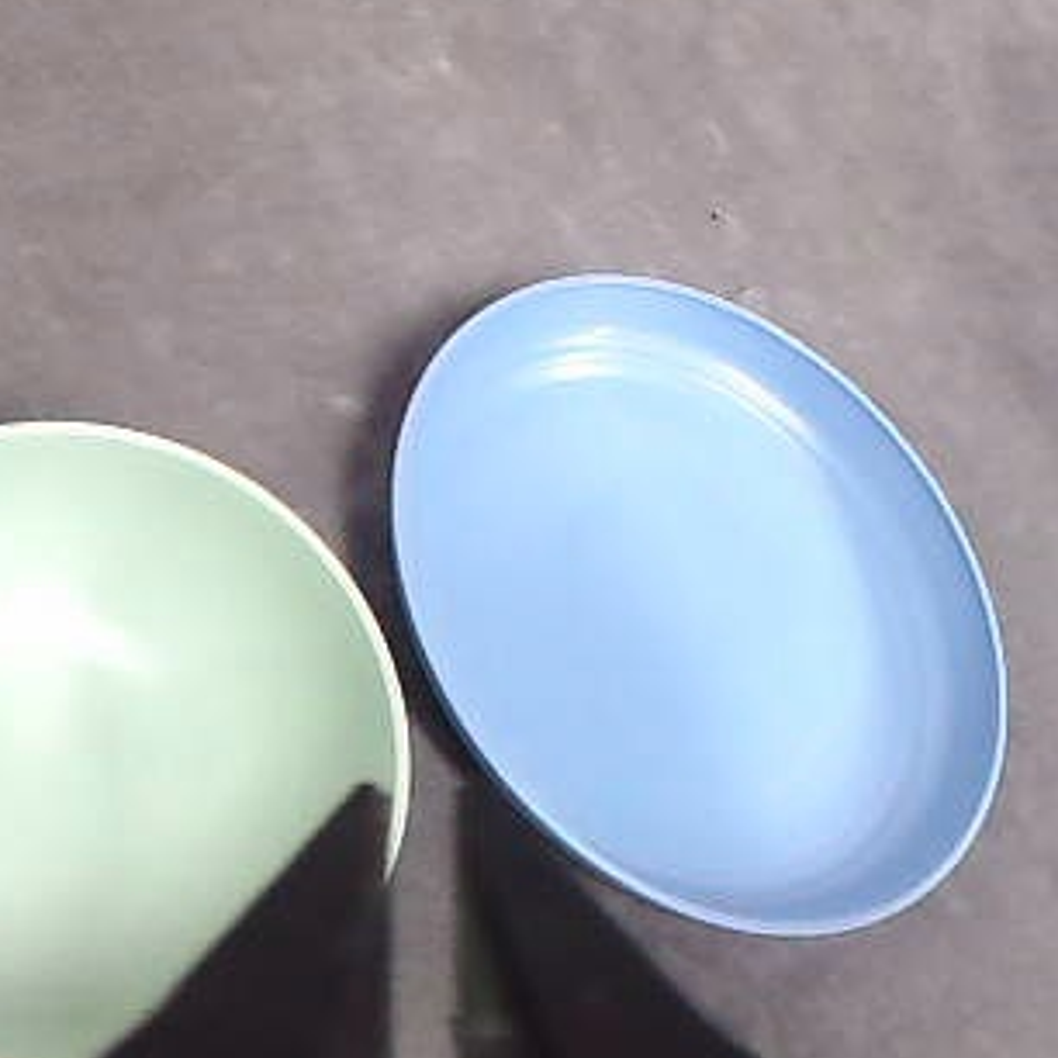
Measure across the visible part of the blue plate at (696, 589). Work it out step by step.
Actual span ≈ 19.8 cm
Opposite edges: (443, 349), (956, 863)
Apparent span = √((956 - 443)² + (863 - 349)²) = 726 px
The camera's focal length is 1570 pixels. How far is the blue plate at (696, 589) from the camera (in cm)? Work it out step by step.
Depth = focal length · actual span / apparent span = 1570 · 19.8 / 726 = 42.8 cm
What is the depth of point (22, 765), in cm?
36.0
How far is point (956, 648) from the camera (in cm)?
47.6
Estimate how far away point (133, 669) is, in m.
0.379
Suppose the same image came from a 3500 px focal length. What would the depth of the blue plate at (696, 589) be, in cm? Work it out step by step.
Depth = focal length · actual span / apparent span = 3500 · 19.8 / 726 = 95.5 cm
